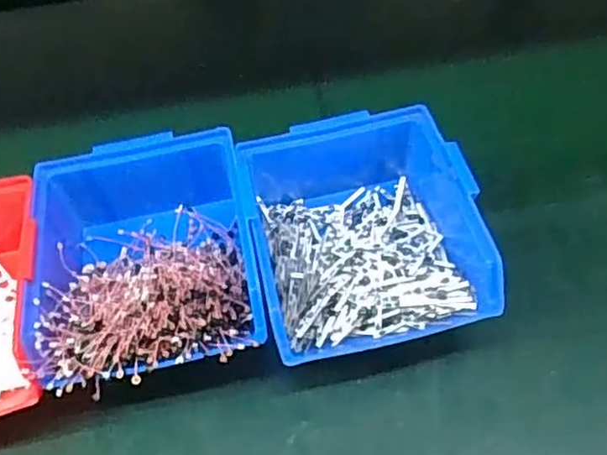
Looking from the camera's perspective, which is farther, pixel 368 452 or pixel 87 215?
pixel 87 215

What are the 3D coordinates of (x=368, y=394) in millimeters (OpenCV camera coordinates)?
(37, 94, 354)

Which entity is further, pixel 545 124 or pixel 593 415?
pixel 545 124

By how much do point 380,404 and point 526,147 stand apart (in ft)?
0.724

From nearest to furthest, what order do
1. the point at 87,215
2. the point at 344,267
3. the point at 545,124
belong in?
the point at 344,267 < the point at 87,215 < the point at 545,124

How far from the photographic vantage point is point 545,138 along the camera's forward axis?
0.454 meters

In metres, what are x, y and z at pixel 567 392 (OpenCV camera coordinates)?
(0.144, 0.090, 0.346)

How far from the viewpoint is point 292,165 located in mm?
413

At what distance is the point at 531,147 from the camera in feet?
1.482

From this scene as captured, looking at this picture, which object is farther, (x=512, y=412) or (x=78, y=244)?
(x=78, y=244)

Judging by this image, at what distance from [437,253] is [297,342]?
0.102 m

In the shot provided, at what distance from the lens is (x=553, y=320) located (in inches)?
14.54

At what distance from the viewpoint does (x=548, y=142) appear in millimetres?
452

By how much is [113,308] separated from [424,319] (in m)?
0.168

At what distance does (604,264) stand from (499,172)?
95 millimetres

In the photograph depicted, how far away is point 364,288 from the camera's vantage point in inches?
14.19

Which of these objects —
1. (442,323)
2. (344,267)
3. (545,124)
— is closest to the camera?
(442,323)

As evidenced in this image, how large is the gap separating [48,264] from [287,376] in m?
0.148

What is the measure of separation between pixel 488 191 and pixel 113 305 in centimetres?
25.5

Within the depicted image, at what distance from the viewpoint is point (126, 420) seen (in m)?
0.352

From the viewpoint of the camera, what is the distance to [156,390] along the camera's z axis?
36.3 cm

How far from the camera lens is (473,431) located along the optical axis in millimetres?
337

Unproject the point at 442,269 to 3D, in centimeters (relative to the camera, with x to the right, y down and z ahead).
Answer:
(8.0, 2.4, 36.3)
